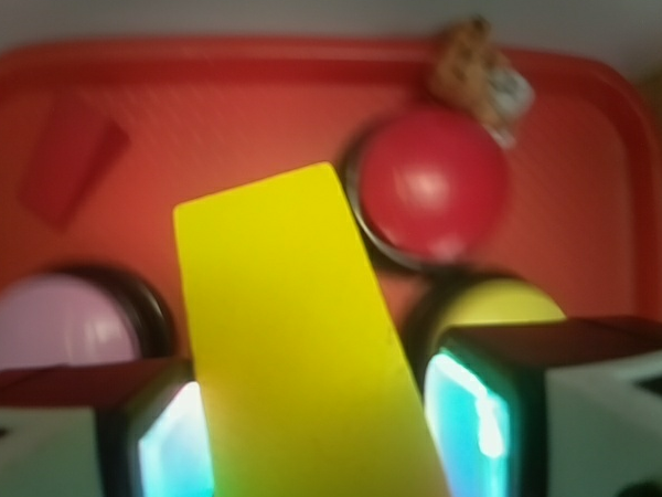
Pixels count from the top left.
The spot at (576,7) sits 6.5 inches from the camera.
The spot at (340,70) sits 7.4 inches from the camera.
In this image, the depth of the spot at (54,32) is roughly 6.3 inches.
